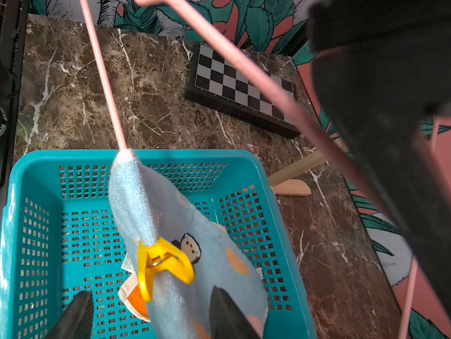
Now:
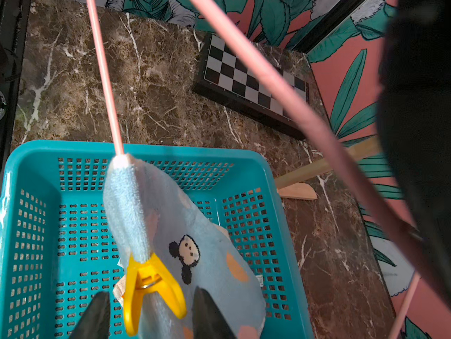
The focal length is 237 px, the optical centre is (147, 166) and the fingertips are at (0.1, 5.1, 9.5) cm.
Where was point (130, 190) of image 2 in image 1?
[135, 180]
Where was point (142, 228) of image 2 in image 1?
[148, 214]
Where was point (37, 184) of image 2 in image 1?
[40, 193]
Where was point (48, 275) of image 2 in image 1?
[54, 282]
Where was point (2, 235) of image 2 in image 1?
[9, 240]
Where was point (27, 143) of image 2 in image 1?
[30, 154]
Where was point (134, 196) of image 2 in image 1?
[139, 186]
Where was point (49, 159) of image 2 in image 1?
[50, 167]
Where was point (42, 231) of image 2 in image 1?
[46, 238]
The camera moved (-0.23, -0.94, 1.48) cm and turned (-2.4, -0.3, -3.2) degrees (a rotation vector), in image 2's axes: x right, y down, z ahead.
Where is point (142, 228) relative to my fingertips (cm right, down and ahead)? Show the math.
In image 1: (148, 214)
Lens distortion: small
Without the rotation = (148, 214) rotated by (2.4, 0.3, 3.2) degrees = (147, 204)
Shift in y = 204 - 228 = -24 px
Pixels from centre = 204 - 166 = 38 px
Depth = (focal length * move down - pixels from centre * move ahead) / shift = (237 * (-0.94) - 38 * 1.48) / (-24) = (-222.78 - 56.24) / (-24) = -279.02 / (-24) = 11.6 cm
Right of the camera ~ -0.3 cm
Down from the camera ~ 2.8 cm
From the fingertips = (right, down, depth) - fingertips = (-0.3, 2.8, 11.6) - (0.1, 5.1, 9.5) = (-0.4, -2.3, 2.1) cm
Between the fingers? no
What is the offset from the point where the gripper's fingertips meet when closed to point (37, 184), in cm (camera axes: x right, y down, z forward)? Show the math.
In image 1: (40, 193)
Lens distortion: small
Without the rotation = (40, 193) rotated by (2.4, 0.3, 3.2) degrees = (41, 177)
Shift in y = 177 - 184 = -7 px, too small to triangulate
Depth by eye ~ 29.0 cm
Right of the camera ~ -13.6 cm
Down from the camera ~ 2.0 cm
From the fingertips = (right, down, depth) - fingertips = (-13.6, 2.0, 29.0) - (0.1, 5.1, 9.5) = (-13.7, -3.1, 19.5) cm
Between the fingers? no
